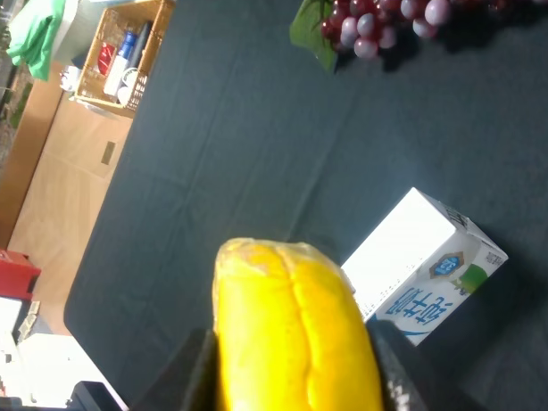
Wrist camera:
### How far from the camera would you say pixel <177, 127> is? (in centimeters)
68.3 centimeters.

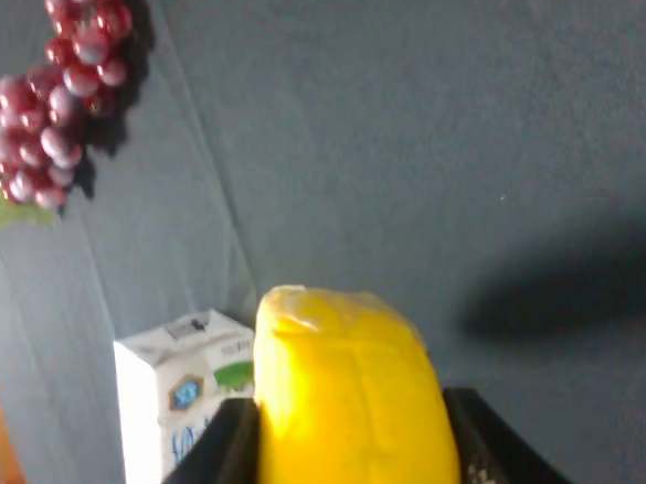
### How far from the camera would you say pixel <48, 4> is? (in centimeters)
38.0 centimeters.

